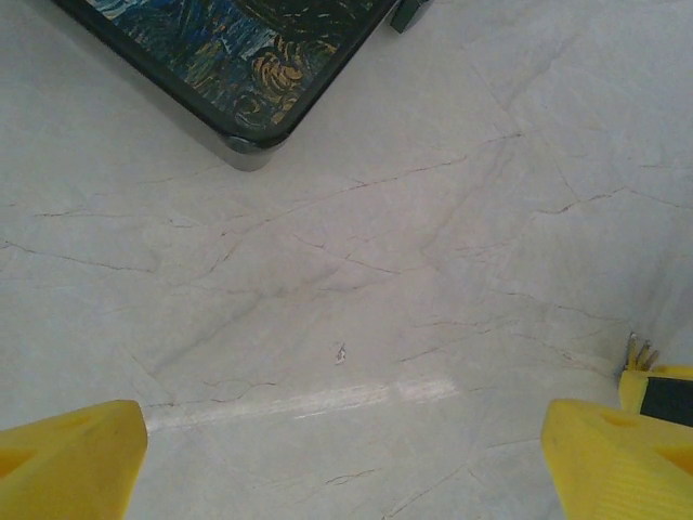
Give the depth of the surface at (639, 138) relative to the camera.
A. 153 mm
B. 261 mm

B

The surface at (303, 233) is how far from the camera?
A. 218 mm
B. 309 mm

A

The surface at (73, 452) from the surface at (28, 87), distance?
A. 182 mm
B. 107 mm
C. 63 mm

A

Which of the surface at (73, 348) and the surface at (73, 452) is at the front, depth-wise?
A. the surface at (73, 348)
B. the surface at (73, 452)

B

Is the camera more than 150 mm away from the surface at (114, 325)?
A. No
B. Yes

B

what is distance of the surface at (217, 221) to the camera
A. 208 mm
B. 139 mm

A

Estimate how far from the lens the surface at (28, 87) is.
A. 65 mm
B. 109 mm
C. 184 mm
D. 38 mm

C

